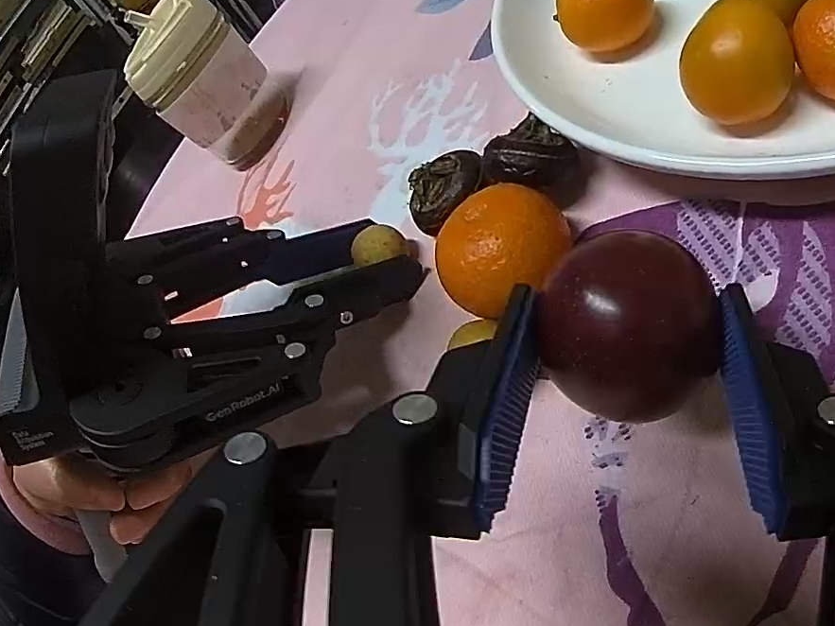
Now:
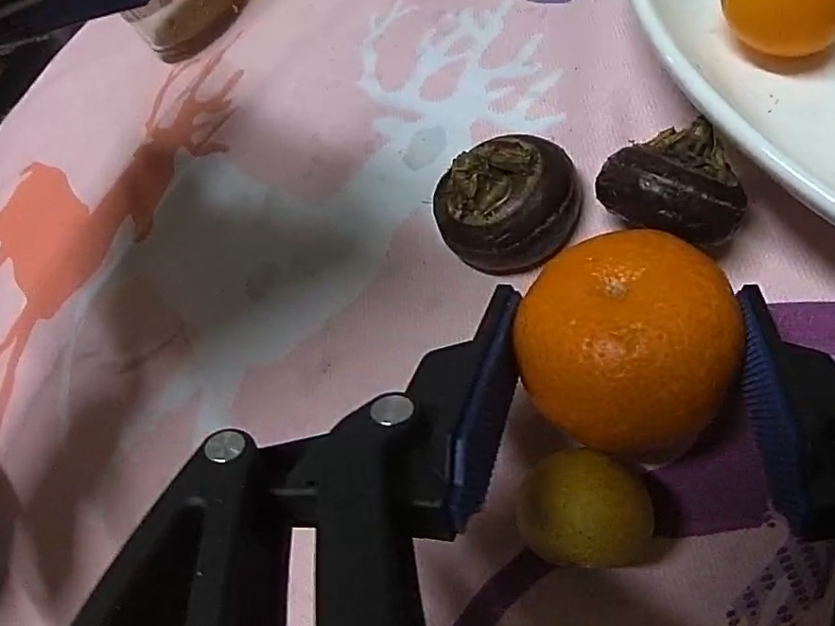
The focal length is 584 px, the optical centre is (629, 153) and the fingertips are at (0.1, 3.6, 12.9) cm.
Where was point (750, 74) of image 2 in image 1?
[593, 69]
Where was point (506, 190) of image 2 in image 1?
[442, 186]
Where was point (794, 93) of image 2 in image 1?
[626, 72]
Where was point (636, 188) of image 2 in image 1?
[498, 162]
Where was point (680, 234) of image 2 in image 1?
[527, 183]
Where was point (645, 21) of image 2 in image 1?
[499, 58]
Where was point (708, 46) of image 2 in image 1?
[563, 59]
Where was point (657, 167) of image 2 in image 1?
[505, 145]
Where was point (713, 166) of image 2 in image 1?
[540, 136]
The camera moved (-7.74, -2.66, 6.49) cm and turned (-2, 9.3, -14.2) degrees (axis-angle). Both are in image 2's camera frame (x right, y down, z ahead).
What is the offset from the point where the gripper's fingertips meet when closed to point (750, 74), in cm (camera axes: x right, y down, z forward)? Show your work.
In image 1: (593, 69)
Lens distortion: small
With the camera's turn undone = (593, 69) rotated by (2, -9.3, 14.2) degrees = (522, 28)
Shift in x = 522 − 750 = -228 px
Pixels from centre = 522 − 629 = -107 px
Depth = (focal length × move right − pixels from centre × move ahead) ÷ shift = (584 × (-7.74) − (-107) × 6.49) ÷ (-228) = (-4520.16 − (-694.43)) ÷ (-228) = -3825.73 ÷ (-228) = 16.8 cm
Right of the camera = (x − centre x) × depth ÷ focal length = (750 − 629) × 16.8 ÷ 584 = 3.5 cm
Down from the camera = (y − centre y) × depth ÷ focal length = (74 − 153) × 16.8 ÷ 584 = -2.3 cm
From the fingertips = (right, down, depth) − fingertips = (3.5, -2.3, 16.8) − (0.1, 3.6, 12.9) = (3.4, -5.9, 3.9) cm
Between the fingers? no
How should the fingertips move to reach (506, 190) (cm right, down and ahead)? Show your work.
In image 1: (442, 186)
Lens distortion: small
With the camera's turn undone = (442, 186) rotated by (2, -9.3, 14.2) degrees = (332, 105)
Shift in x = 332 − 506 = -174 px
Pixels from centre = 332 − 629 = -297 px
Depth = (focal length × move right − pixels from centre × move ahead) ÷ shift = (584 × (-7.74) − (-297) × 6.49) ÷ (-174) = (-4520.16 − (-1927.53)) ÷ (-174) = -2592.63 ÷ (-174) = 14.9 cm
Right of the camera = (x − centre x) × depth ÷ focal length = (506 − 629) × 14.9 ÷ 584 = -3.1 cm
Down from the camera = (y − centre y) × depth ÷ focal length = (190 − 153) × 14.9 ÷ 584 = 0.9 cm
From the fingertips = (right, down, depth) − fingertips = (-3.1, 0.9, 14.9) − (0.1, 3.6, 12.9) = (-3.2, -2.7, 2.0) cm
Between the fingers? no
